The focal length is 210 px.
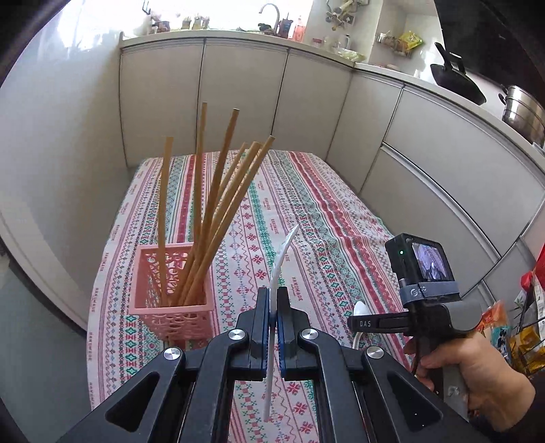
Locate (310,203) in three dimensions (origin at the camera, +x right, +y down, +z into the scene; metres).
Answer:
(0.087, -0.082, 0.481)

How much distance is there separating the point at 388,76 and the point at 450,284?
1.023m

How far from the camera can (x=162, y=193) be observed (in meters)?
0.178

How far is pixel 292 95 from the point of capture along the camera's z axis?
0.913 metres

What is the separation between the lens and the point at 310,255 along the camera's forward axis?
361 mm

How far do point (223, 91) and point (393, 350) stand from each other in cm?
112.2

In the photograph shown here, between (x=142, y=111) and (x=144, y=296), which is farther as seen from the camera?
(x=142, y=111)

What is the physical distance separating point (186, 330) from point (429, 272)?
26.0cm

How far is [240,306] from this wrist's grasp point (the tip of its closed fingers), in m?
0.164

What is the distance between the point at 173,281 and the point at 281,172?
1.409ft

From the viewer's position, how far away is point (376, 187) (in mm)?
937

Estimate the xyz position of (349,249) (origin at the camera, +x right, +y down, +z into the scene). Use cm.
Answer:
(14.9, 2.1, 39.5)

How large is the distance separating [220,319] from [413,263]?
23.7 centimetres

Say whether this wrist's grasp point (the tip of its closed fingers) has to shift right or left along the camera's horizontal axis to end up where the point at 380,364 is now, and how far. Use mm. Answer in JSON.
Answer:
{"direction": "right", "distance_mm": 36}

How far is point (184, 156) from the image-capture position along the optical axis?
1.766 ft

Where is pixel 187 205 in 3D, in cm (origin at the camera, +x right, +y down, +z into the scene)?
(-17.7, -6.8, 40.2)

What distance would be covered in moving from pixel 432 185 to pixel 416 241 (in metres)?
0.673

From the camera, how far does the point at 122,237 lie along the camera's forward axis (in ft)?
1.024

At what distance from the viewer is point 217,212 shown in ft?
0.565

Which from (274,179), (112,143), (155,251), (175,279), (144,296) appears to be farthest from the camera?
(112,143)

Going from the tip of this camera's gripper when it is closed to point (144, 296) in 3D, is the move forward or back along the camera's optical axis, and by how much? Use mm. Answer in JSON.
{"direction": "forward", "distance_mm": 44}

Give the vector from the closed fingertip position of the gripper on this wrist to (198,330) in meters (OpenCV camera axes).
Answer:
(-0.084, 0.068, 0.078)

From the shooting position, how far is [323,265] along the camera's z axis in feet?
1.172

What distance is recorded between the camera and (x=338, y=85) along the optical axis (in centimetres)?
91.0

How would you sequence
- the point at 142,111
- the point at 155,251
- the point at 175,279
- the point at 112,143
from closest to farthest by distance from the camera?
the point at 155,251 → the point at 175,279 → the point at 112,143 → the point at 142,111

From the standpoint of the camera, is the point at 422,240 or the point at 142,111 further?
the point at 142,111

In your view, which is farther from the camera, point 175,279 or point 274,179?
point 274,179
